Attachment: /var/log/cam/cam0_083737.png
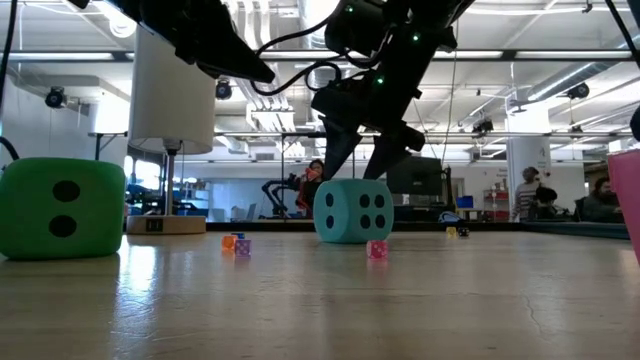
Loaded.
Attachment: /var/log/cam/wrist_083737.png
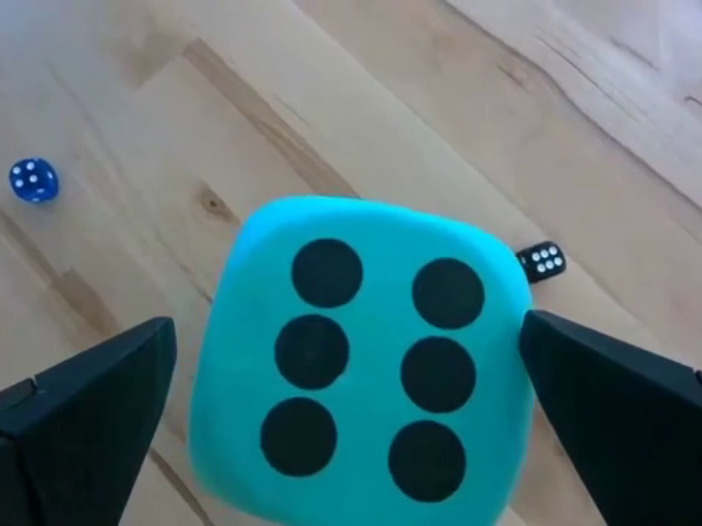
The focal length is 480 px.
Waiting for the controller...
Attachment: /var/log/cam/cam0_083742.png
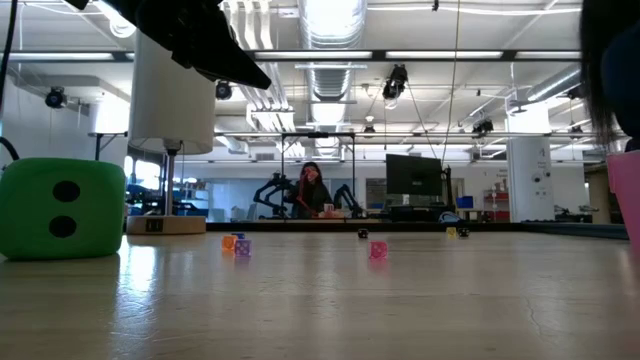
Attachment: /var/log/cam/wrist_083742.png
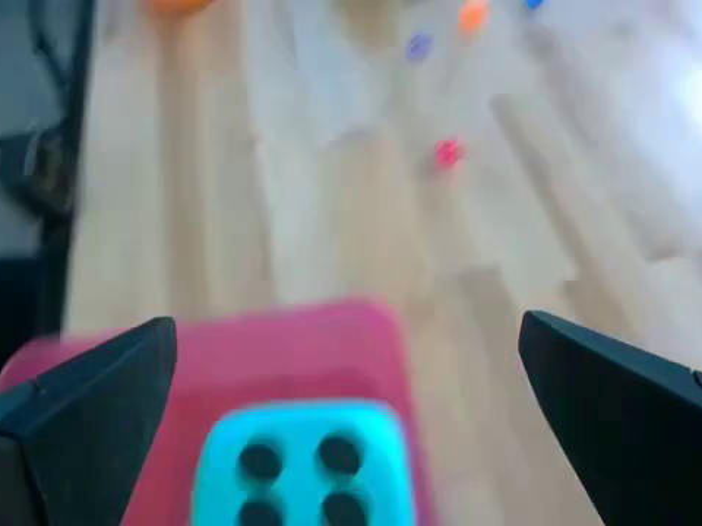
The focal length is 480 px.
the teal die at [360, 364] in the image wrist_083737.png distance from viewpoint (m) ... 0.106
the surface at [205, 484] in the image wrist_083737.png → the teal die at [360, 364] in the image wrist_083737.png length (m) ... 0.045
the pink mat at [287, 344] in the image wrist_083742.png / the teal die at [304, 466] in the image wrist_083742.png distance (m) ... 0.073
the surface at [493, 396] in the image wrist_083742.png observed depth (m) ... 0.261
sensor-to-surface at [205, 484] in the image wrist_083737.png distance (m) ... 0.106
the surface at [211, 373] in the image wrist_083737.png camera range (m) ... 0.105
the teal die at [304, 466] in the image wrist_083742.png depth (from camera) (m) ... 0.171
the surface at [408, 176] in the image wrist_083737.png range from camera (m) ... 0.206
